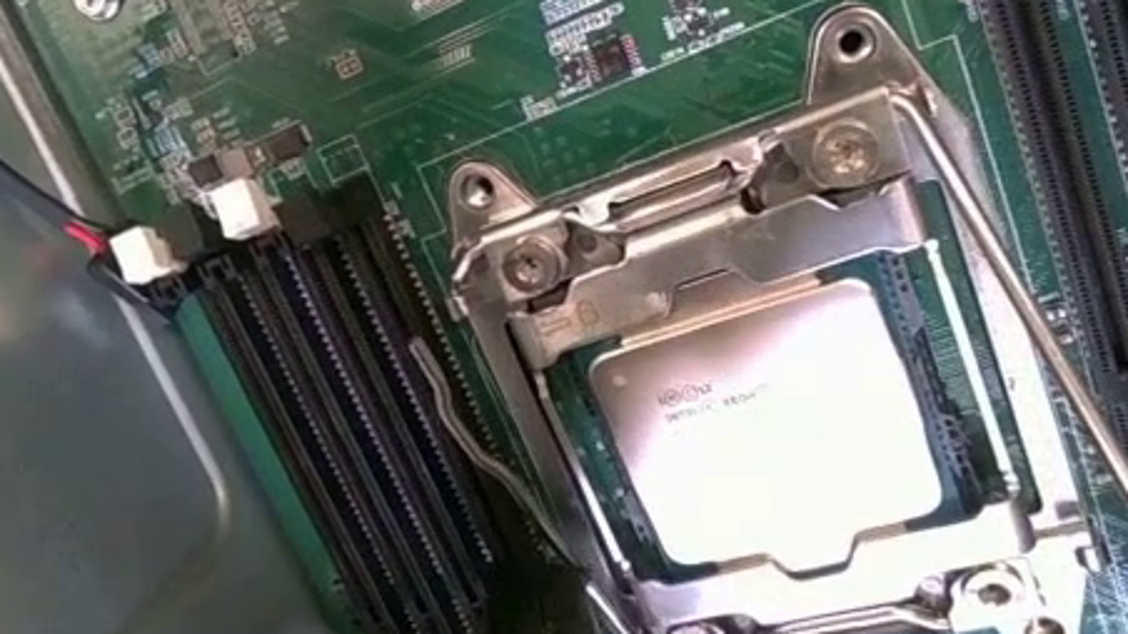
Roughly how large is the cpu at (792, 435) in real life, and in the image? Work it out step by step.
Actual span: about 4.3 cm
Endpoints: (637, 491), (912, 392)
Apparent span = sqrt((912 - 637)^2 + (491 - 392)^2) = 292 px
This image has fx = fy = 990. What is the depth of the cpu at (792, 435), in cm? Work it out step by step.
Depth = focal length * actual span / apparent span = 990 * 4.3 / 292 = 14.6 cm
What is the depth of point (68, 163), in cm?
16.8
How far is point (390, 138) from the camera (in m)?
0.155
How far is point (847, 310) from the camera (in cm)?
13.5
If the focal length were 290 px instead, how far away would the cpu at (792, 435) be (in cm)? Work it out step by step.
Depth = focal length * actual span / apparent span = 290 * 4.3 / 292 = 4.3 cm
